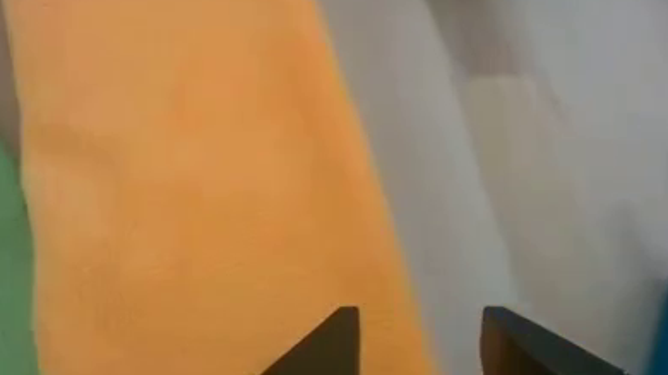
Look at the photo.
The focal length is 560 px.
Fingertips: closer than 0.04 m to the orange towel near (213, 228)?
No.
